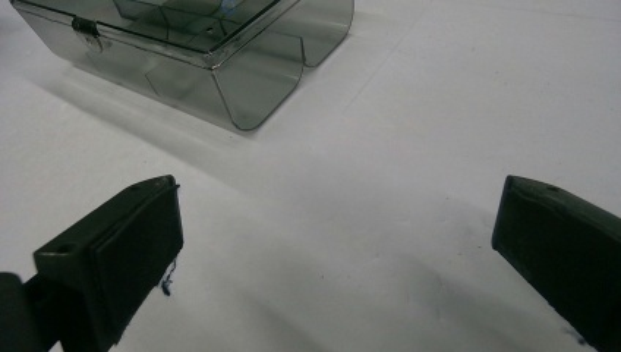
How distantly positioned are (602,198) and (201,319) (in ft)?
0.506

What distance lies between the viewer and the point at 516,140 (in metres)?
0.142

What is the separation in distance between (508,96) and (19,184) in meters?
0.256

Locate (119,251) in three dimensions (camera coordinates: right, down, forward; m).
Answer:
(-0.037, 0.015, 0.061)

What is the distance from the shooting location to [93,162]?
16.9 cm

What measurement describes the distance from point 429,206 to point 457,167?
2.4 centimetres

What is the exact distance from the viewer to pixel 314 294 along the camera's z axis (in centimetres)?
11.1

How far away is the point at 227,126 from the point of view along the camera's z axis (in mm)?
171

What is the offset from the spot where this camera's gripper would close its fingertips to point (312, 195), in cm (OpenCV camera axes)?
(-0.8, 0.2, 2.5)

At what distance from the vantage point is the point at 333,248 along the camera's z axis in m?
0.121

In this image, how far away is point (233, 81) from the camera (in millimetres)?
137

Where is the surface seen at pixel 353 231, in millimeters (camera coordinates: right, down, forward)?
(17, 22, 124)

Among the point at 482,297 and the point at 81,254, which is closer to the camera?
the point at 81,254

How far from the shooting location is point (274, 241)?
0.126 meters

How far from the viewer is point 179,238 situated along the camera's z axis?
0.083 metres

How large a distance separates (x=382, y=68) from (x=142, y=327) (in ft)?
0.564

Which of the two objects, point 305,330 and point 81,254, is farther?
point 305,330

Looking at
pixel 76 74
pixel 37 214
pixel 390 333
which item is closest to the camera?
pixel 390 333

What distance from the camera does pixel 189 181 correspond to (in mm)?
151

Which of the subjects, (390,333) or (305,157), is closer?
(390,333)

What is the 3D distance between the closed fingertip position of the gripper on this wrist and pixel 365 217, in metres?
0.022

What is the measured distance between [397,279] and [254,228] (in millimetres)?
59

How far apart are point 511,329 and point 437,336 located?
2.3 cm

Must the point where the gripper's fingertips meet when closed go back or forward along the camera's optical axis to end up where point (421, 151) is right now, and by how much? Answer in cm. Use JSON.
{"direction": "forward", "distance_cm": 3.2}

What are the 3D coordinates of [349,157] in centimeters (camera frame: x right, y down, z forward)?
(1.8, -0.8, 14.8)

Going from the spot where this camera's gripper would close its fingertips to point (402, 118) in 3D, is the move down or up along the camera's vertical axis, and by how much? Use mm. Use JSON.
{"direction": "up", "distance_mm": 35}

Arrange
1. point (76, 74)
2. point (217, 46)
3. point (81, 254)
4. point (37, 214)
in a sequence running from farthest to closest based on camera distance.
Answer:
point (76, 74) > point (37, 214) > point (217, 46) > point (81, 254)
